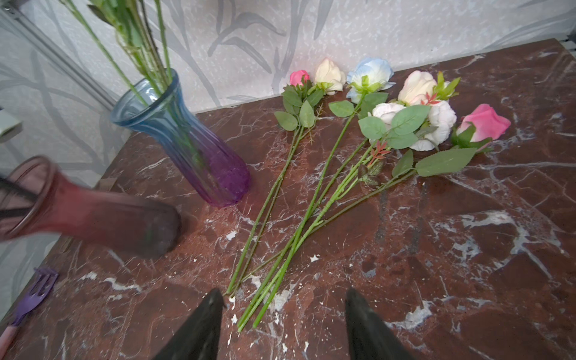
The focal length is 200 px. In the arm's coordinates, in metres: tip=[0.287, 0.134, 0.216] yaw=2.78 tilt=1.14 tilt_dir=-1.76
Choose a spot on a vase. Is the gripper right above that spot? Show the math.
Vase: pixel (214, 170)
Going straight down, the gripper lands at: (336, 324)
Offset right in the picture ≈ -0.157 m
Offset up in the picture ≈ 0.207 m
Picture right, in the arm's axes = (cos(yaw), sin(yaw)) = (cos(2.78), sin(2.78)) = (-0.935, 0.354)
Picture up, in the arm's axes = (-sin(yaw), cos(yaw)) = (-0.354, -0.935)
Move = offset right × picture right + offset up × picture up = -0.157 × (-0.935, 0.354) + 0.207 × (-0.354, -0.935) = (0.074, -0.249) m
Target = tip + move = (0.287, 0.134) + (0.074, -0.249) = (0.361, -0.115) m
Distance to move = √(0.074² + (-0.249)²) = 0.260 m
Lined up (within 0.02 m)? 0.260 ≥ 0.02, so no
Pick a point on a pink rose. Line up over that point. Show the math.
Pink rose: pixel (490, 124)
Going straight down, the gripper lands at: (336, 324)
Offset right in the picture ≈ 0.249 m
Offset up in the picture ≈ 0.206 m
Picture right, in the arm's axes = (cos(yaw), sin(yaw)) = (cos(2.78), sin(2.78)) = (-0.935, 0.354)
Picture up, in the arm's axes = (-sin(yaw), cos(yaw)) = (-0.354, -0.935)
Move = offset right × picture right + offset up × picture up = 0.249 × (-0.935, 0.354) + 0.206 × (-0.354, -0.935) = (-0.306, -0.104) m
Target = tip + move = (0.287, 0.134) + (-0.306, -0.104) = (-0.019, 0.030) m
Distance to move = √((-0.306)² + (-0.104)²) = 0.323 m
Already lined up (within 0.02 m)? 0.323 ≥ 0.02, so no
